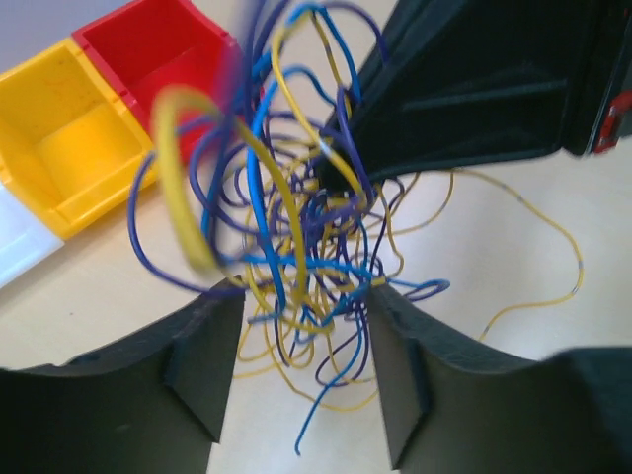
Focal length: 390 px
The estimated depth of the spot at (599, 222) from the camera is 33.8 cm.
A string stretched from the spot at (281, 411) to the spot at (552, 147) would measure 26.4 cm.
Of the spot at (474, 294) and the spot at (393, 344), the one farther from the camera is the spot at (474, 294).
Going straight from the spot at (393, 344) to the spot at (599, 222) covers 33.2 cm.
